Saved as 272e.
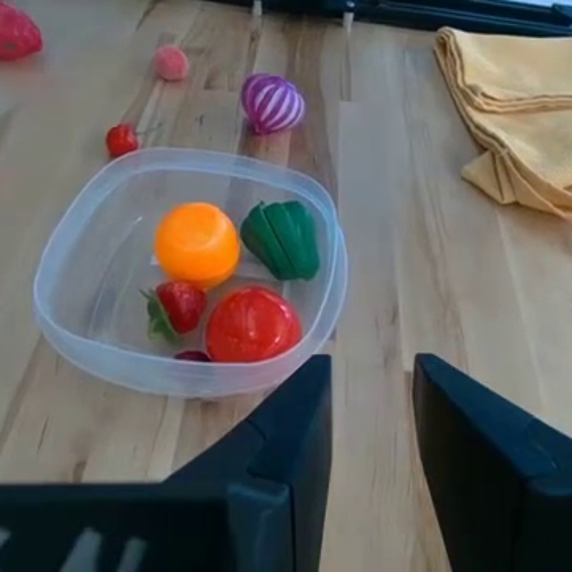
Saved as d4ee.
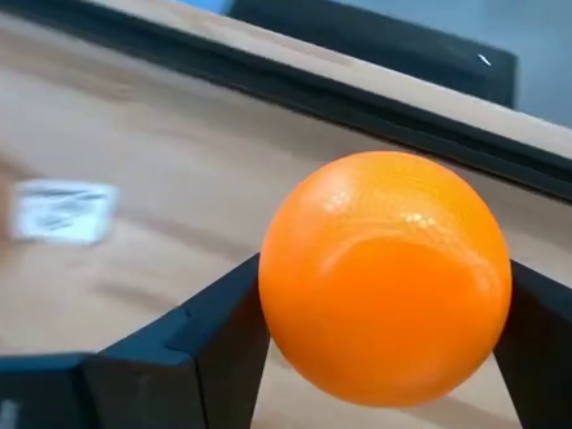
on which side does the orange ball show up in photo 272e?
Left
